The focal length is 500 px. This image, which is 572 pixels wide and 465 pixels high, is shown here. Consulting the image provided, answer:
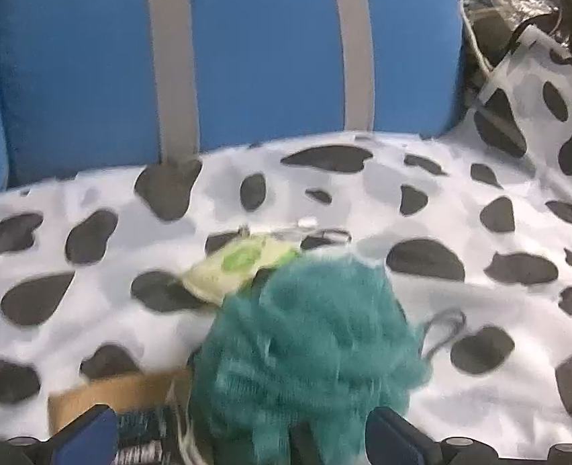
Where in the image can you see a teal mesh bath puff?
(306, 349)

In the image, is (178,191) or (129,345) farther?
(178,191)

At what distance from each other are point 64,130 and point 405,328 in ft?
1.37

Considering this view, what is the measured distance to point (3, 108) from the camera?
1.569 ft

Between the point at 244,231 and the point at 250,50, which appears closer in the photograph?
the point at 244,231

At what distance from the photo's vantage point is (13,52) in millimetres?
453

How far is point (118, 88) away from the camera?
49.7 centimetres

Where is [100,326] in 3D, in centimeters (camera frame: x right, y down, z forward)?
(-13.9, 6.8, 35.1)

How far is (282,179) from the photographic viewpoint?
20.88 inches

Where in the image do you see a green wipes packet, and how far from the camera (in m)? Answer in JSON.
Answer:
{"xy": [239, 262], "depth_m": 0.404}

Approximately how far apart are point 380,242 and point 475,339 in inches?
5.58

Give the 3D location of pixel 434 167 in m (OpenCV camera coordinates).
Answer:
(0.179, -0.081, 0.584)

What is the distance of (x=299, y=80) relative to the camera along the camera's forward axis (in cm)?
56.6

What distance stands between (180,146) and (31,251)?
0.21 m

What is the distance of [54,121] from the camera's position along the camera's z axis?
1.607 feet

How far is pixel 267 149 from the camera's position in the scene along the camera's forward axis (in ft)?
1.87

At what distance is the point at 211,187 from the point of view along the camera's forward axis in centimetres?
52.1

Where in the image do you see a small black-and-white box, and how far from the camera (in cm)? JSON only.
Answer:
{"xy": [146, 457], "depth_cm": 21.5}

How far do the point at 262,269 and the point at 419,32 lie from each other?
414 mm

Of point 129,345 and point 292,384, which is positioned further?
point 129,345
